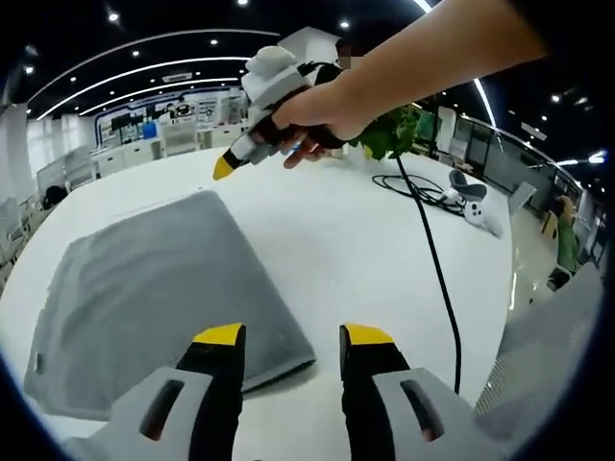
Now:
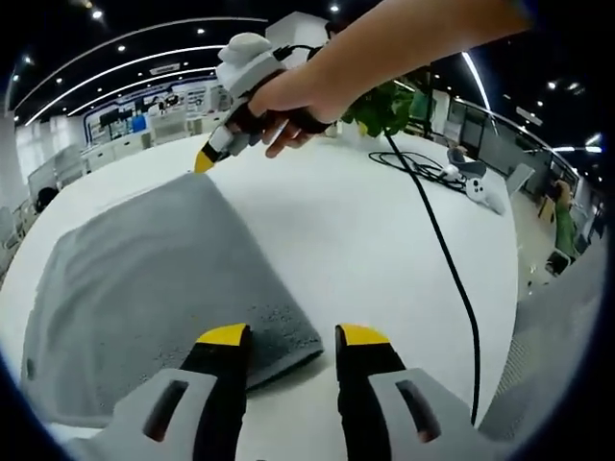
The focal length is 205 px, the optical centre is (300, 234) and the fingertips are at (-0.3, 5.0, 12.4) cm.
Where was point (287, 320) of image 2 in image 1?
[284, 333]
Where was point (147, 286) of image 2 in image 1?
[159, 299]
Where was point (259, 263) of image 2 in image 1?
[263, 283]
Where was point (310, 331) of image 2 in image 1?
[305, 343]
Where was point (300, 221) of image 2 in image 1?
[303, 244]
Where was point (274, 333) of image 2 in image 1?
[271, 344]
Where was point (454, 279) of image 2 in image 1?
[444, 301]
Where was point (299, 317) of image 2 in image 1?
[295, 331]
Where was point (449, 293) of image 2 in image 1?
[438, 314]
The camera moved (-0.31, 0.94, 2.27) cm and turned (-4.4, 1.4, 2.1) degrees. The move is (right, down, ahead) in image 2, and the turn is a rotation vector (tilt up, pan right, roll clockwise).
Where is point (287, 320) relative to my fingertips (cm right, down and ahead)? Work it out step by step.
Same point in image 1: (284, 333)
Lens distortion: small
With the camera's turn undone = (284, 333) rotated by (4.4, -1.4, -2.1) degrees = (283, 315)
Disparity in y = 315 - 320 = -5 px, too small to triangulate
Depth: about 14.1 cm
Right of the camera: about -0.9 cm
Down from the camera: about 6.4 cm
Offset = (right, down, depth) - fingertips = (-0.9, 6.4, 14.1) - (-0.3, 5.0, 12.4) = (-0.6, 1.4, 1.7) cm
Between the fingers? no
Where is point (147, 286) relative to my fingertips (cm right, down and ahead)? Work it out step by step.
Same point in image 1: (159, 299)
Lens distortion: too large to triangulate
Depth: about 15.4 cm
Right of the camera: about -15.0 cm
Down from the camera: about 5.1 cm
Offset = (right, down, depth) - fingertips = (-15.0, 5.1, 15.4) - (-0.3, 5.0, 12.4) = (-14.7, 0.1, 3.0) cm
Between the fingers? no
